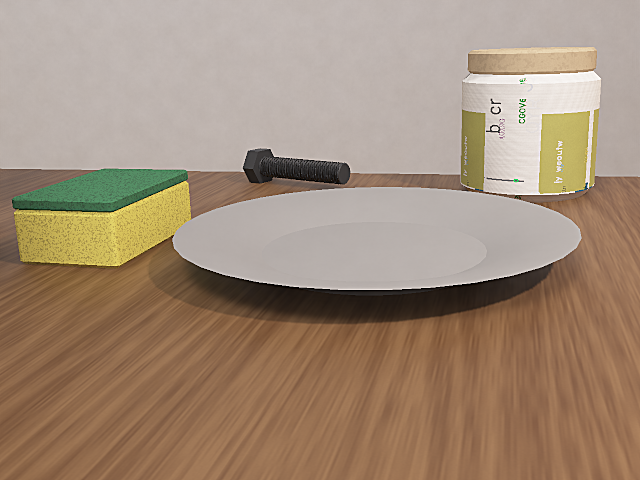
Estimate the distance between the camera and the jar at (530, 122).
[A] 17.9 in [B] 31.0 in
-> [A]
For this image, is the sponge at (101, 217) less than 30 in away from the camera?
[A] No [B] Yes
-> [B]
Can you tell me which is farther away, the plate at (376, 239) or the point at (483, 347)?
[A] the point at (483, 347) [B] the plate at (376, 239)
-> [B]
What depth would a depth sensor at the camera report for the bolt at (290, 168)?
[A] 21.4 in [B] 31.9 in [C] 47.4 in [D] 14.4 in
-> [A]
Going by depth from the camera, is the point at (397, 227) the nearer one relative to the point at (131, 126)?
[A] Yes [B] No
-> [A]
